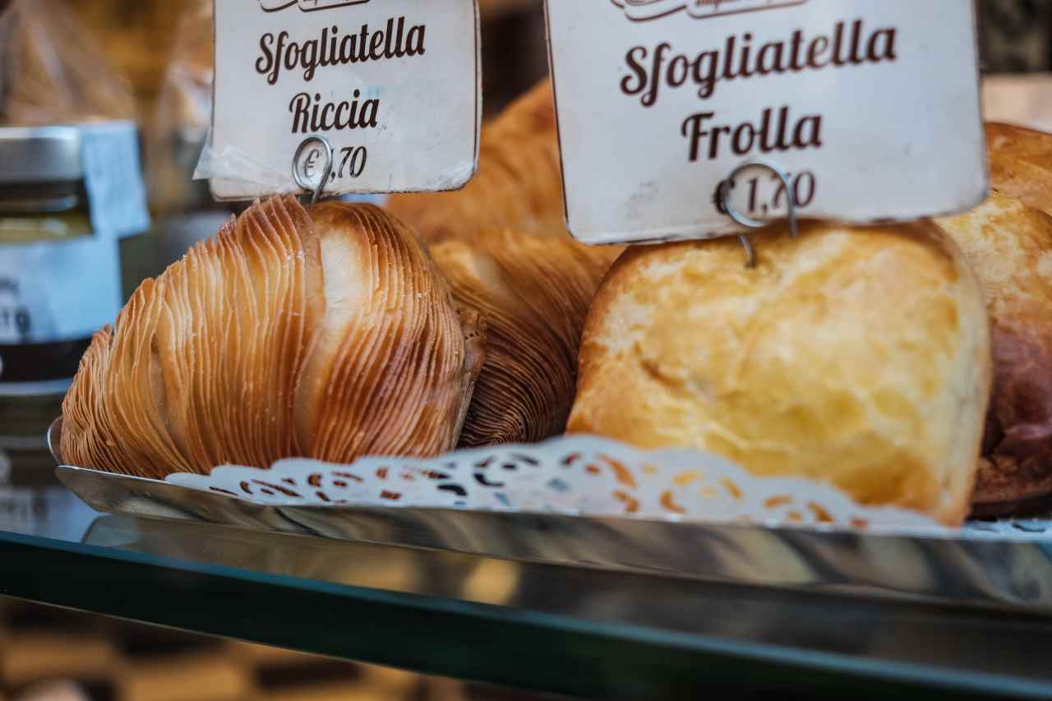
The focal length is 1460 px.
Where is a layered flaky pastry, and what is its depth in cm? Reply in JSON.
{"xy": [280, 349], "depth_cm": 36.2}
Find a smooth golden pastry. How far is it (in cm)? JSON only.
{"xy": [799, 360], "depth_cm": 32.8}
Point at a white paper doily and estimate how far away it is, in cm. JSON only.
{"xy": [560, 488], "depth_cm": 33.4}
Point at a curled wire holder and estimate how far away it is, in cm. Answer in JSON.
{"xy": [755, 221], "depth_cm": 35.0}
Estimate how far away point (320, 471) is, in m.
0.35
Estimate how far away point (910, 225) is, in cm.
34.1
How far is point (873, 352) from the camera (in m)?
0.32
